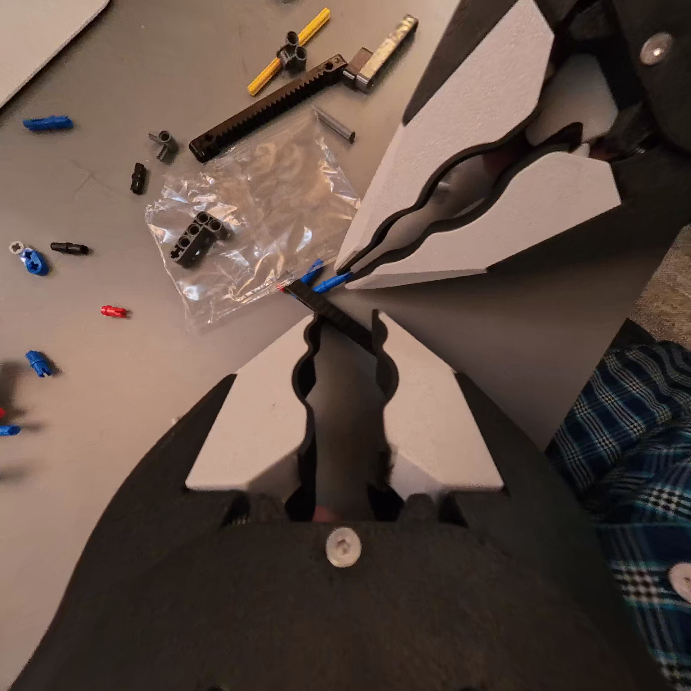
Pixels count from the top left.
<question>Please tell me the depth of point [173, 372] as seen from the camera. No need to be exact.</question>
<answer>6 inches</answer>
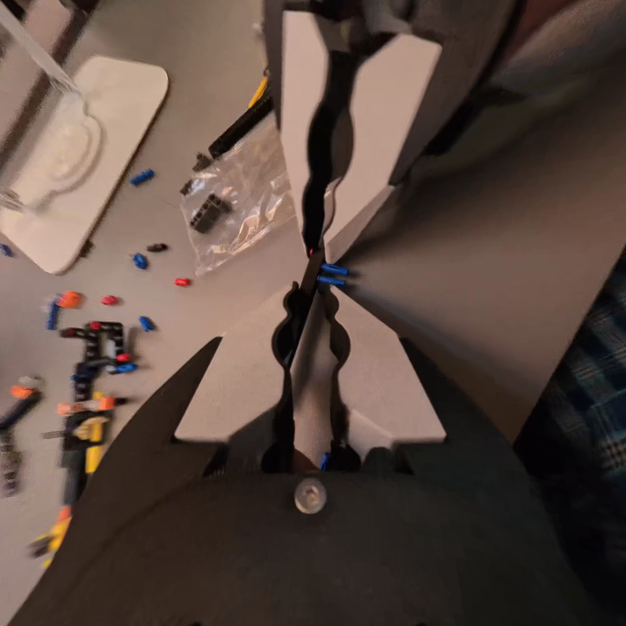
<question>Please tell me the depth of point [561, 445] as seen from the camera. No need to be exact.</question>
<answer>5 inches</answer>
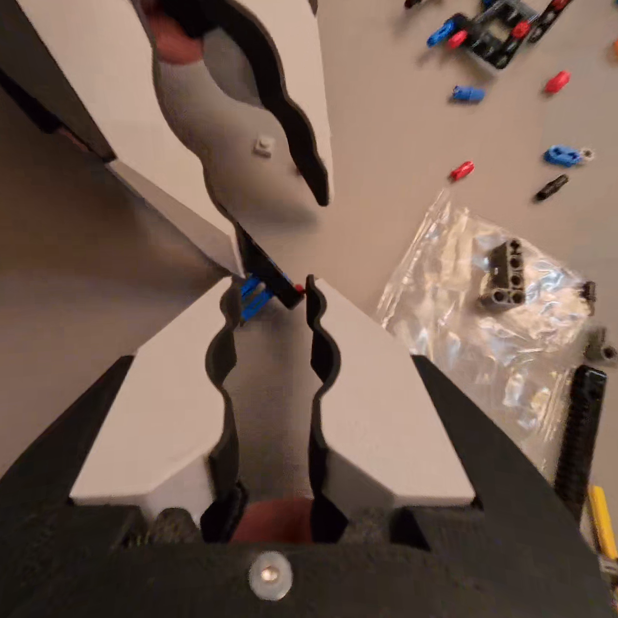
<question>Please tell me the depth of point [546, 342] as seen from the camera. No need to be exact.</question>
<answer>7 inches</answer>
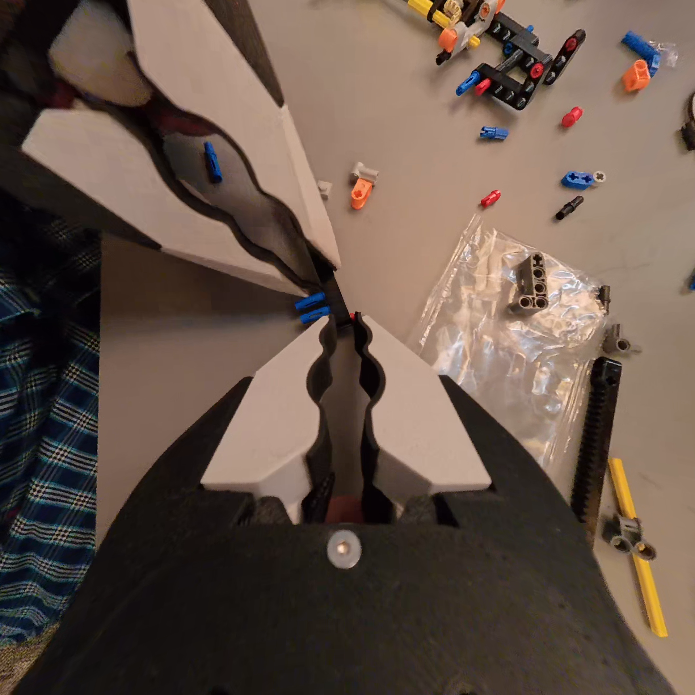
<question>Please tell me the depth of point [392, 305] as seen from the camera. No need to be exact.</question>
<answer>6 inches</answer>
